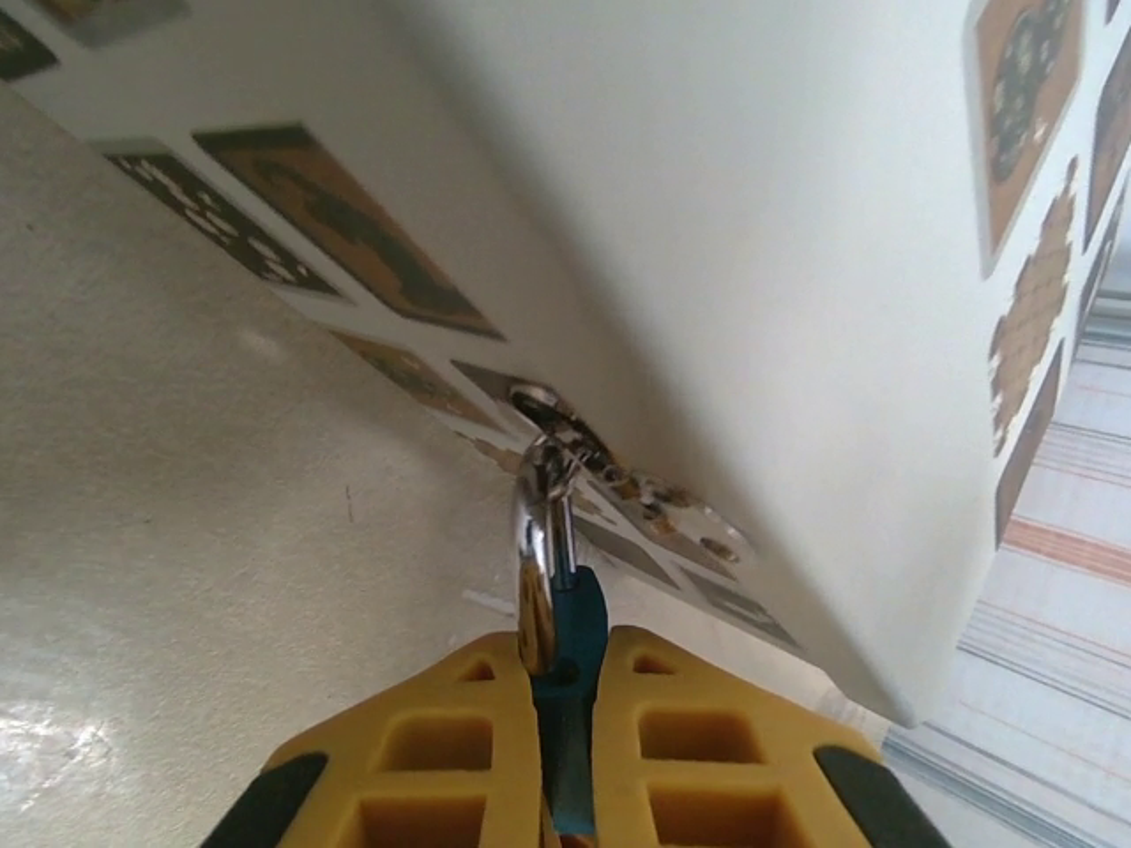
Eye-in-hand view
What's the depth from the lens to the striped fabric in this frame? The camera is 56 centimetres from the striped fabric.
